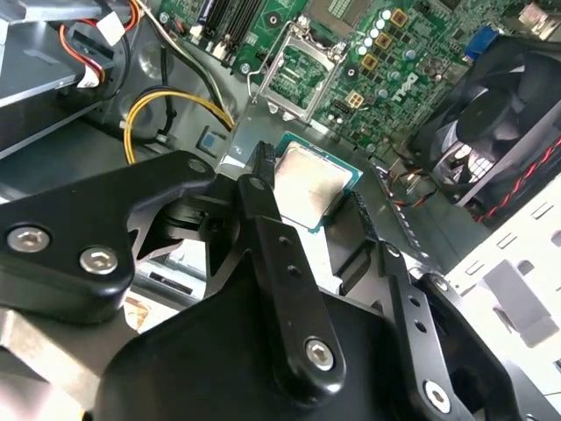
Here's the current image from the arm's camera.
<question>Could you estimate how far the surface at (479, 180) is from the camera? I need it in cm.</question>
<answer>17.9 cm</answer>
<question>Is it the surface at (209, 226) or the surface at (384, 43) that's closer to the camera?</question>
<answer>the surface at (209, 226)</answer>
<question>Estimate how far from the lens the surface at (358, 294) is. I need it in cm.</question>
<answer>11.5 cm</answer>
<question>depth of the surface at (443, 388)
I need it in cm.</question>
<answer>7.0 cm</answer>
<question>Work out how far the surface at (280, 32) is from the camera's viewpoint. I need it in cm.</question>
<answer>26.9 cm</answer>
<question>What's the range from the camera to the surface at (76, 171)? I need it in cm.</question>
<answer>26.9 cm</answer>
